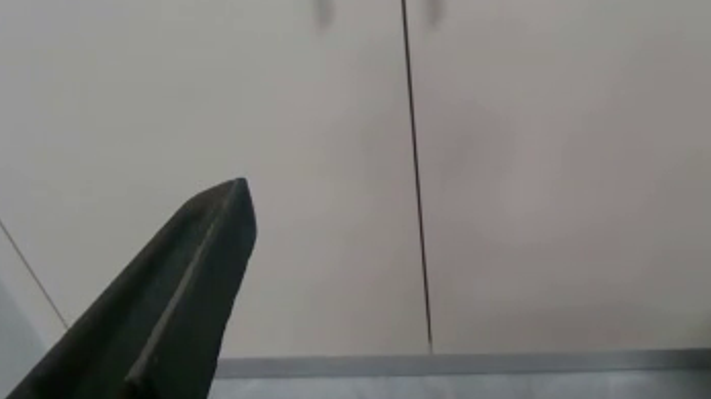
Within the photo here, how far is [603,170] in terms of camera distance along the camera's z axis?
58.4cm

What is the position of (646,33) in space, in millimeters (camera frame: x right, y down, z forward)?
(226, -130, 493)

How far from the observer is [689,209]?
1.989ft

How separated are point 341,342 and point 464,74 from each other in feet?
1.239

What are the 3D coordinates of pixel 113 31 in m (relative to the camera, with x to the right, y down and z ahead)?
(-0.180, -0.127, 0.539)

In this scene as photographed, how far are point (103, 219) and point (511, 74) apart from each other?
407 mm

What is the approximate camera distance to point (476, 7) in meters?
0.496

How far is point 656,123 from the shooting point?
54.6cm

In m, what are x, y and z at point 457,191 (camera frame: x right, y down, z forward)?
(0.097, -0.008, 0.616)

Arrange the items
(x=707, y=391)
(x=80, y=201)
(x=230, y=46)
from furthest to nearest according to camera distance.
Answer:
(x=707, y=391)
(x=80, y=201)
(x=230, y=46)

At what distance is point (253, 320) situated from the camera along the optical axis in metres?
0.758

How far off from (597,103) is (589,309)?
279 millimetres

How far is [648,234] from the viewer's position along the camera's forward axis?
63.2 centimetres

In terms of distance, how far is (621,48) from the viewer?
19.81 inches

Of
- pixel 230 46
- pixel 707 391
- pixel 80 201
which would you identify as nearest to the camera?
pixel 230 46

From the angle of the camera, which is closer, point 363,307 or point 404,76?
point 404,76

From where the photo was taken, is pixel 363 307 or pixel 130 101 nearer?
pixel 130 101

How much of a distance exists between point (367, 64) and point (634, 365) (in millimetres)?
584

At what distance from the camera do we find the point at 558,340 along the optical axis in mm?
759

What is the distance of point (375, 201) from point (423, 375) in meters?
0.359

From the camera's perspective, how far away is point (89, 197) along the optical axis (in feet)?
2.135

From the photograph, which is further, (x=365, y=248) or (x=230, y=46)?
(x=365, y=248)

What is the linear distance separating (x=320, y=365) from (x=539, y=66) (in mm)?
543
